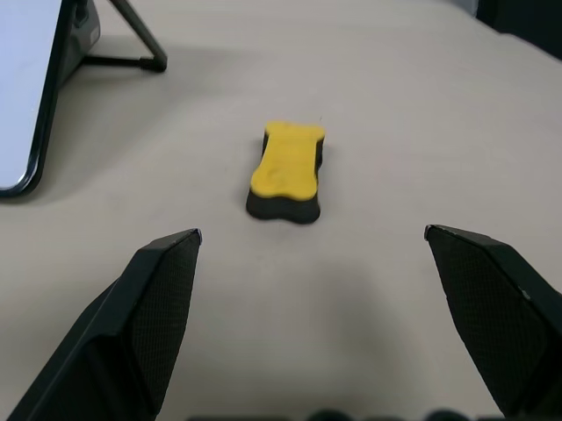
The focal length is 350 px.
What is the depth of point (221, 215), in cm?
17.1
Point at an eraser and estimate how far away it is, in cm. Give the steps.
Position in the image: (286, 171)
Edge pixels: (255, 168), (318, 176)
Apparent span = √((318 - 255)² + (176 - 168)²) = 64 px
True span ≈ 3.2 cm
Distance from the camera = focal length × true span / apparent span = 350 × 3.2 / 64 = 17.5 cm
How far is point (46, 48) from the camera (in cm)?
18.0
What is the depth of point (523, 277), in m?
0.067
